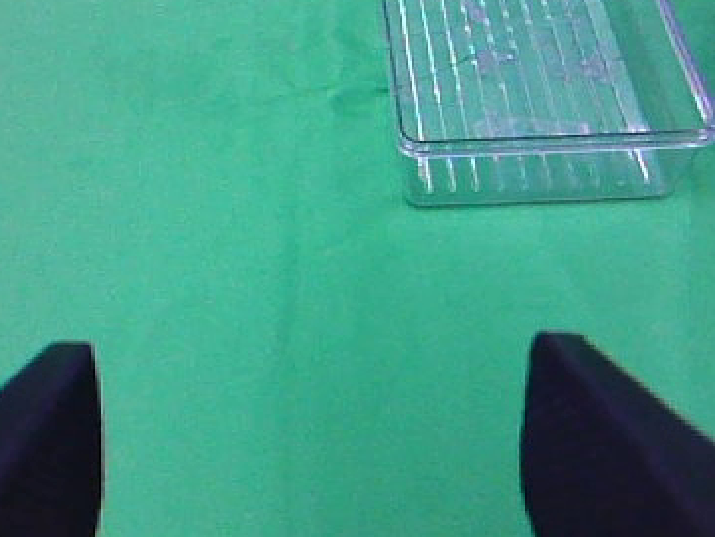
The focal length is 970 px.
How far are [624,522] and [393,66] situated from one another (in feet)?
1.157

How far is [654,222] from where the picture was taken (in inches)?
17.38

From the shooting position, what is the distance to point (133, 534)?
0.360 m

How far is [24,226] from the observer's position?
0.432 metres

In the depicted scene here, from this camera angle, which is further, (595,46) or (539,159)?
(595,46)

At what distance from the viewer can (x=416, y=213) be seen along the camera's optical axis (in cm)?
44.1

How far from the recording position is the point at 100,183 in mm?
446

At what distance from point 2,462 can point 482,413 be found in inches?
12.32

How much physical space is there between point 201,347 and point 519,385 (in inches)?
5.03

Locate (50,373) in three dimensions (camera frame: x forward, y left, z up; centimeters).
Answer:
(10.6, 3.3, -1.1)

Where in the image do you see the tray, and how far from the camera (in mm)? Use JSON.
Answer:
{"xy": [533, 36], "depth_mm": 504}

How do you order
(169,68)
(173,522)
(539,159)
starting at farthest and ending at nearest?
(169,68)
(539,159)
(173,522)

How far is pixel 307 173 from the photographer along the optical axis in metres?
0.452

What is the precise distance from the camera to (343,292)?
417 millimetres

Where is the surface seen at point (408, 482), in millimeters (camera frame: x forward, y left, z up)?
(374, -18, -78)

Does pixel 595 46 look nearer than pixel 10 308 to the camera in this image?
No

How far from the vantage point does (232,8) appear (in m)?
0.514

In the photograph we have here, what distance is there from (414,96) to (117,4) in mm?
173
